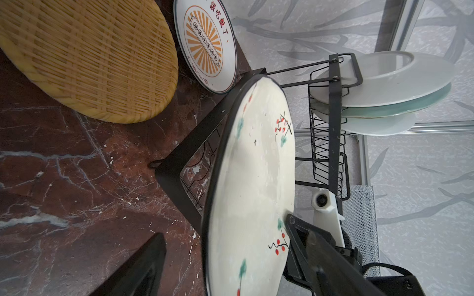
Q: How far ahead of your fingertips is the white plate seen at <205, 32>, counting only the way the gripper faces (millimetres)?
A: about 351 millimetres
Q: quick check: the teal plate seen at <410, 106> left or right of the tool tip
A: right
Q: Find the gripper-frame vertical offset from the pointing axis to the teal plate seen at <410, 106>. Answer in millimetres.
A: up: 32 millimetres
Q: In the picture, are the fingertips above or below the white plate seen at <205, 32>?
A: below
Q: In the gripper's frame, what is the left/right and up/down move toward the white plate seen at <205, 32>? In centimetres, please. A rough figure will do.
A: left: 6 centimetres, up: 13 centimetres
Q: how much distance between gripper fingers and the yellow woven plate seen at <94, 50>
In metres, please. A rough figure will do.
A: about 0.23 metres
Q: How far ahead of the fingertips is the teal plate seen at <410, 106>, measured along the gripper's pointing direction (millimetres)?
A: about 166 millimetres
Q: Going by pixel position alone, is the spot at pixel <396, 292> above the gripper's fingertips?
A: no
